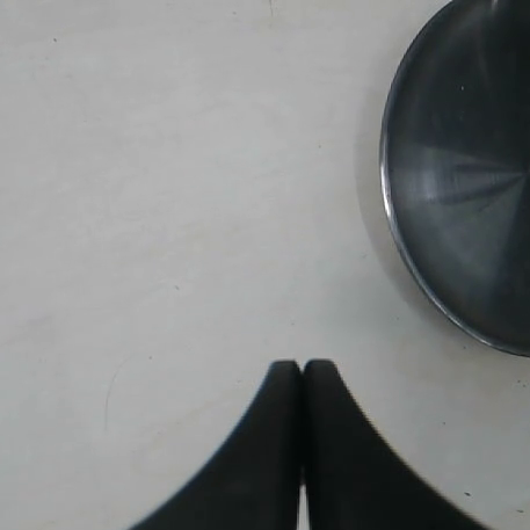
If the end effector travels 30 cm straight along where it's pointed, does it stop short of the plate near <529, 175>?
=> No.
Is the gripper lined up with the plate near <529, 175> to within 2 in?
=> No.
